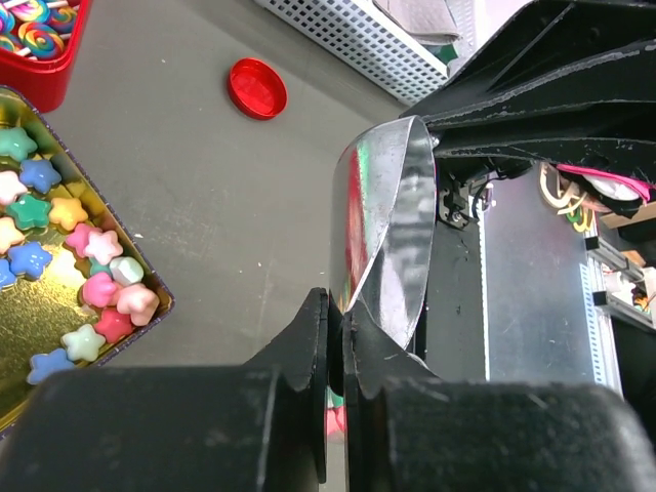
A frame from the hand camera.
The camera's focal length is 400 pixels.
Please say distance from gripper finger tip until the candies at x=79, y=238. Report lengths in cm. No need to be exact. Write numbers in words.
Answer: twenty-one centimetres
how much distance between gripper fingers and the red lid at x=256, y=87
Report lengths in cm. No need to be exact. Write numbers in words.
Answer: thirty-four centimetres
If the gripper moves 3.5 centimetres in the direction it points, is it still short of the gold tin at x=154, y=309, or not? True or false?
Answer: true
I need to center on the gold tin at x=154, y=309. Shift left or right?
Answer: left
